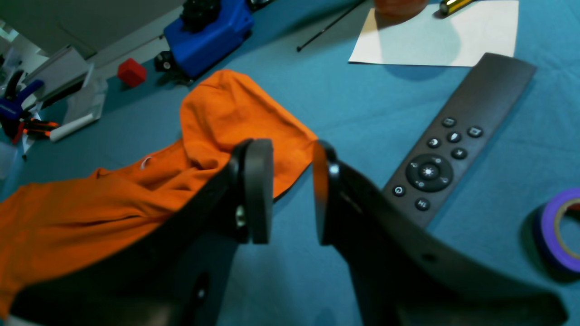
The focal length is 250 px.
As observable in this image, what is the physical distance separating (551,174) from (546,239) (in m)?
0.050

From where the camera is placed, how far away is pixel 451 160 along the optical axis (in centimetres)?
18.3

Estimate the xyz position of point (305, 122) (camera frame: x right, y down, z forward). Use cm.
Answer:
(1.5, -4.4, 26.1)

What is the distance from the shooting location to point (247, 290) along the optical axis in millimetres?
215

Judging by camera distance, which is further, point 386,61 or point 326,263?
point 386,61

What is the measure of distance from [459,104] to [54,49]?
30.69 inches

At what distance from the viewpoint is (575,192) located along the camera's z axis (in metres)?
0.149

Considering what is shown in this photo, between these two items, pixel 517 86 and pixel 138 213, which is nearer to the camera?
pixel 517 86

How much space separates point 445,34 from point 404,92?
2.88 inches

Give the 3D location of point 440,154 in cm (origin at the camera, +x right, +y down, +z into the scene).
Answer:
(11.3, -0.7, 18.8)

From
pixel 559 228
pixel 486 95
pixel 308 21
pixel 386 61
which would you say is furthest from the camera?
pixel 308 21

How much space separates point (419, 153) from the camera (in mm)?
195

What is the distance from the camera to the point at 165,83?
15.87 inches

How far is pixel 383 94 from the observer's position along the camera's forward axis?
239 millimetres

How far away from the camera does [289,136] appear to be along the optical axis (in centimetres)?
25.2

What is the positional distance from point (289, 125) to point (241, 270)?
0.144 meters

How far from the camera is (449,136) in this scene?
190 mm

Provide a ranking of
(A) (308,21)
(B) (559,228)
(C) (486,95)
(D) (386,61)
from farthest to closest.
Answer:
(A) (308,21) > (D) (386,61) > (C) (486,95) > (B) (559,228)

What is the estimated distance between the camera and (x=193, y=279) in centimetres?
6.3

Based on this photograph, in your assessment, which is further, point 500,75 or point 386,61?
point 386,61

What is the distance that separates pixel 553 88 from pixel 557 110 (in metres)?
0.020

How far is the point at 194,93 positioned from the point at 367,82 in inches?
7.28

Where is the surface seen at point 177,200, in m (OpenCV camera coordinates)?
(-0.122, 0.040, 0.269)
